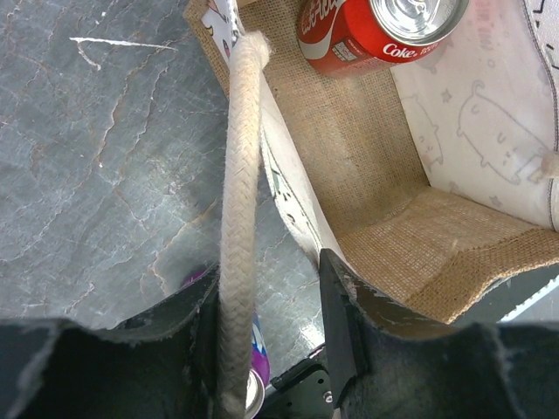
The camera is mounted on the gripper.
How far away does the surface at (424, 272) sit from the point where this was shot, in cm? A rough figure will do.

20 centimetres

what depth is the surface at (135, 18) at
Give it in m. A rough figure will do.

0.23 metres

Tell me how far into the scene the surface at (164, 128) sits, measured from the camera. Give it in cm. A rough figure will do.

26 centimetres

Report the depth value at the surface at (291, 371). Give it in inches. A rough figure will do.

14 inches

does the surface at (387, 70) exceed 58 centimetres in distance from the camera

No

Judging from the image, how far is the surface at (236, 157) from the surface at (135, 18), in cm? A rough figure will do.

20 centimetres

